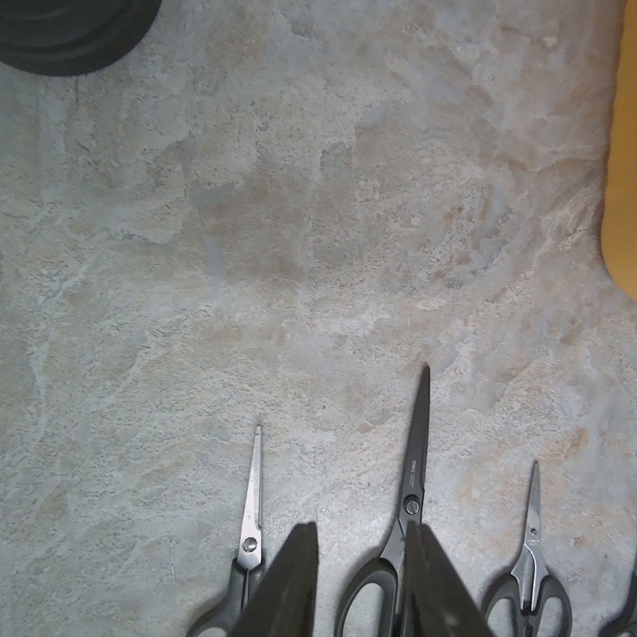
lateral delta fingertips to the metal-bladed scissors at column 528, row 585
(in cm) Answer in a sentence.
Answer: With respect to the gripper tips, the lateral displacement of the metal-bladed scissors at column 528, row 585 is 10 centimeters to the right.
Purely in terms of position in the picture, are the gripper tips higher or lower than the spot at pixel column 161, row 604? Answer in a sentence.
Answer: The gripper tips are higher in the picture.
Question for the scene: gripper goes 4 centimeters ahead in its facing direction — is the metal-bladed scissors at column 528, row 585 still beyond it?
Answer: Yes.
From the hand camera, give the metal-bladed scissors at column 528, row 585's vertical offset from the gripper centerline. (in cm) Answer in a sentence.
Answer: Aligning the fingers with the metal-bladed scissors at column 528, row 585, as seen in the wrist camera, takes a vertical move of 14 centimeters down.
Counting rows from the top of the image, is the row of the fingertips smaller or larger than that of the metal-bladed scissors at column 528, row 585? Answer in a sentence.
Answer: The row number is smaller for the fingertips.
